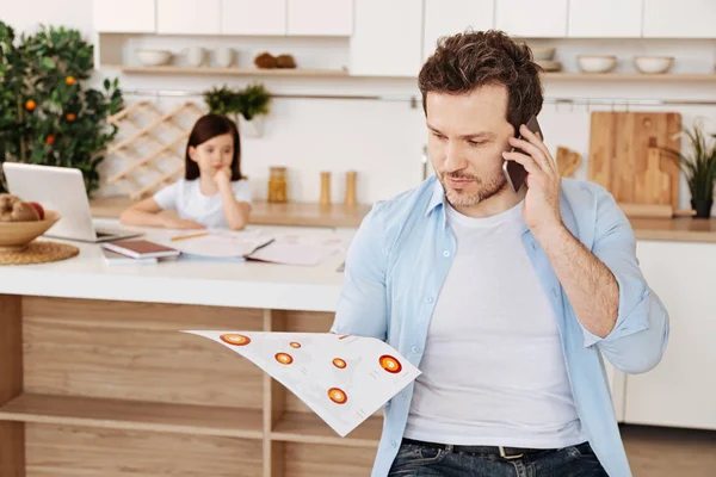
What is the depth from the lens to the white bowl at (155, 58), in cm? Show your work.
Edge pixels: (137, 56), (173, 56)
Physical size across the view ≈ 15.8 cm
Apparent size = 173 - 137 = 36 px
Focal length ≈ 980 px
Distance = focal length · physical size / apparent size = 980 · 15.8 / 36 = 430.1 cm
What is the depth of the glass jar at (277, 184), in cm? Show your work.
Edge pixels: (277, 166), (277, 203)
Physical size across the view ≈ 16.2 cm
Apparent size = 203 - 166 = 37 px
Distance = focal length · physical size / apparent size = 980 · 16.2 / 37 = 429.1 cm
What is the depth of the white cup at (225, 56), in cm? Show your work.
Edge pixels: (214, 57), (234, 57)
Physical size across the view ≈ 9.0 cm
Apparent size = 234 - 214 = 20 px
Distance = focal length · physical size / apparent size = 980 · 9.0 / 20 = 441.0 cm
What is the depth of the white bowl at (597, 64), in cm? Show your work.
Edge pixels: (577, 63), (616, 63)
Physical size across the view ≈ 15.6 cm
Apparent size = 616 - 577 = 39 px
Distance = focal length · physical size / apparent size = 980 · 15.6 / 39 = 392.0 cm
